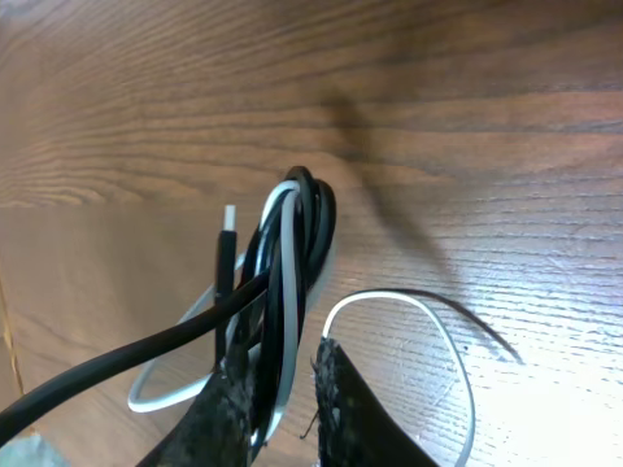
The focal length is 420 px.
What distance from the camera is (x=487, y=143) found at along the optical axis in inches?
7.25

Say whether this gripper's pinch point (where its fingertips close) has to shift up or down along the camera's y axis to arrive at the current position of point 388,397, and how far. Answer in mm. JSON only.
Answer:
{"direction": "down", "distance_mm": 58}

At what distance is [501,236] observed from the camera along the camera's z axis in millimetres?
188

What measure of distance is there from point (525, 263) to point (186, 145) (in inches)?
9.39

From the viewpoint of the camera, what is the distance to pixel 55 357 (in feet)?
2.037

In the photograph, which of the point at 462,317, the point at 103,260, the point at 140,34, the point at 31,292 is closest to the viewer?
the point at 462,317

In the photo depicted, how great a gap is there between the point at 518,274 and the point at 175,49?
0.266m

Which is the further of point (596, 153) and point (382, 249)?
point (382, 249)

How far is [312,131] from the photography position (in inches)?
9.38

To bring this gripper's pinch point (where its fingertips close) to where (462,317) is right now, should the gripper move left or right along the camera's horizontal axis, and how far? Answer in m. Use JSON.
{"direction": "right", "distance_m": 0.079}

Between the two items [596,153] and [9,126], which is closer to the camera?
[596,153]

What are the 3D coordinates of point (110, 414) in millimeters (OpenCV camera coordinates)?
(-256, 231, 516)

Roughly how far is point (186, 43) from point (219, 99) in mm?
53

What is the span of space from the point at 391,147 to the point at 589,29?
86 mm

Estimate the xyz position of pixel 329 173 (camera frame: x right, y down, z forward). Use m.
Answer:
(0.009, -0.034, 0.237)

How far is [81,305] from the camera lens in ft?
1.672

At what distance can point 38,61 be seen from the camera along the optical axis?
0.456 m

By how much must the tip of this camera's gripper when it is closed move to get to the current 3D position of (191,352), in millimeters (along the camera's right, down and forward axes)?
(-98, 71, 270)

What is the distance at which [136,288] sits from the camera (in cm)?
40.5

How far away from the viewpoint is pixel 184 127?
12.16 inches

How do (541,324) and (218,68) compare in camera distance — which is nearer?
(541,324)

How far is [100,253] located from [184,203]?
18.2 cm

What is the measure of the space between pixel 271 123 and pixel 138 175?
171 mm

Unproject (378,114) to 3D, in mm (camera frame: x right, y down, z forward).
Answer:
(33, -59, 212)

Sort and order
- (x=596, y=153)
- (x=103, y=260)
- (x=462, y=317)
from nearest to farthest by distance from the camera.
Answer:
(x=596, y=153)
(x=462, y=317)
(x=103, y=260)

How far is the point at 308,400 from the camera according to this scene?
0.930 ft

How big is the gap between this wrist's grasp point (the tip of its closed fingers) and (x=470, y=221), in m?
0.134
